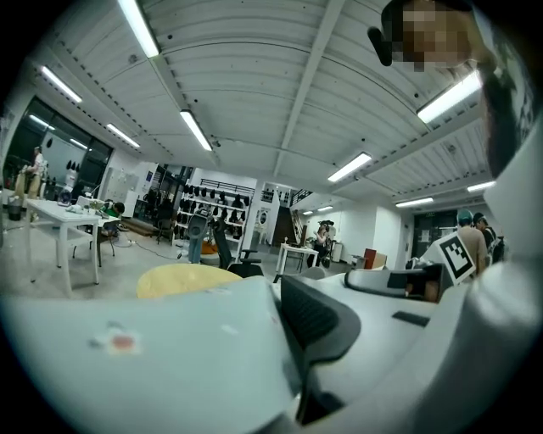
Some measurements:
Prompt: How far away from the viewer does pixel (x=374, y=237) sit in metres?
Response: It's about 3.33 m away.

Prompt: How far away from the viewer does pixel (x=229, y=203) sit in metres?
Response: It's about 3.53 m away.

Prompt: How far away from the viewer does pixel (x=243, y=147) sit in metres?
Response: It's about 2.92 m away.

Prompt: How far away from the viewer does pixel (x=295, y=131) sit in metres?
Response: It's about 2.12 m away.

